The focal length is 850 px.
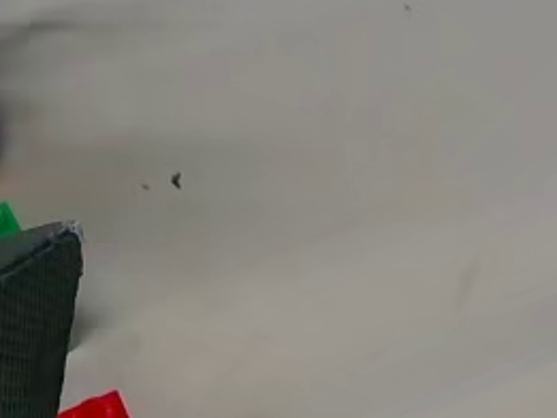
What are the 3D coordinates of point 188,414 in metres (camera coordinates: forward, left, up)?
(0.229, 0.024, -0.054)

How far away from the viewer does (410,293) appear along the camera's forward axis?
0.255 m

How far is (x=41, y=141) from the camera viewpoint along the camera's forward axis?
0.326 m

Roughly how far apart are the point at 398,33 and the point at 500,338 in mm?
174

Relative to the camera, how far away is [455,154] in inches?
12.01

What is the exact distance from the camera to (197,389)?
0.234 meters

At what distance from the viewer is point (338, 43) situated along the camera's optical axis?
1.203 feet

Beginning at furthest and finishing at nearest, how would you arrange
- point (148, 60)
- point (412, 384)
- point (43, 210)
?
point (148, 60) → point (43, 210) → point (412, 384)

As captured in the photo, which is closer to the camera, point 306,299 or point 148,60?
point 306,299

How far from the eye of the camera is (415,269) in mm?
263

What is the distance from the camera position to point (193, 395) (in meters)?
0.233

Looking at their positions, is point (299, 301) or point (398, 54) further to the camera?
point (398, 54)

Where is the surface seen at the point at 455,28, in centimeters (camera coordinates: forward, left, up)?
(37.2, -7.9, 8.1)

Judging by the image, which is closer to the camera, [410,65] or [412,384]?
[412,384]

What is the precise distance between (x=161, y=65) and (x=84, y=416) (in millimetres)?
205

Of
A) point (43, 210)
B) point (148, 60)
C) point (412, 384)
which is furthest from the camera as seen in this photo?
point (148, 60)

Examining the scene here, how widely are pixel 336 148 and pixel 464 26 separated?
0.105 meters

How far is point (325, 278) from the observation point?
0.860ft

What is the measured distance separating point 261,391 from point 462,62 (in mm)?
181

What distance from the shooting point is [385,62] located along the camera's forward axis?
1.158ft

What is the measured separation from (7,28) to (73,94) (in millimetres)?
70

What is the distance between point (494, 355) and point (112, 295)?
0.377ft

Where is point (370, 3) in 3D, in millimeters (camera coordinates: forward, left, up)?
(392, -43, 97)
